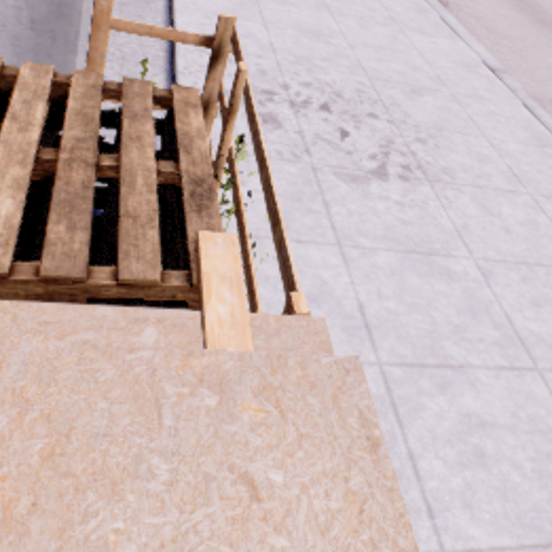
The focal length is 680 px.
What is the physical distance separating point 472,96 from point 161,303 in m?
6.99

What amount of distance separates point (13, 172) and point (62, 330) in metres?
1.54

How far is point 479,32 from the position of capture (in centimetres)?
1279

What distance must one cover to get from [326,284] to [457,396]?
1.23 metres

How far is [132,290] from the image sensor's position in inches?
118

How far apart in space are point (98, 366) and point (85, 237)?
4.20 feet

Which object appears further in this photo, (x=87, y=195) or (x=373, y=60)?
(x=373, y=60)

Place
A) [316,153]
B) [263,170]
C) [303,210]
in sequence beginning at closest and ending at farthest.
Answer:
[263,170] → [303,210] → [316,153]

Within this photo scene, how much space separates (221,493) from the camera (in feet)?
5.60

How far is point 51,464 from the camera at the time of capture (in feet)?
5.49

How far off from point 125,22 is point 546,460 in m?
4.57

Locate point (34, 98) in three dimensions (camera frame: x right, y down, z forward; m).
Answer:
(-1.34, -1.02, 3.86)

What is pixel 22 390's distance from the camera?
180cm

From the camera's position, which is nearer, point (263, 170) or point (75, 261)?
point (75, 261)

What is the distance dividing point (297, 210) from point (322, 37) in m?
4.67

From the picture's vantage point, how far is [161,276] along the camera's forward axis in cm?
304

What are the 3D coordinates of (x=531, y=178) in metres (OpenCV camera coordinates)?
(2.93, -1.12, 7.39)

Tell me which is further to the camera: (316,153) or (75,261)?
(316,153)

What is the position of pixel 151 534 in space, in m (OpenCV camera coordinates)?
(-0.26, 0.53, 1.60)

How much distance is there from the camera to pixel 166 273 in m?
3.06

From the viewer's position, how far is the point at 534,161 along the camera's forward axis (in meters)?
7.77

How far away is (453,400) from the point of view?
177 inches

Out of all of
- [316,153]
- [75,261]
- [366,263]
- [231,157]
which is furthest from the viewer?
[316,153]
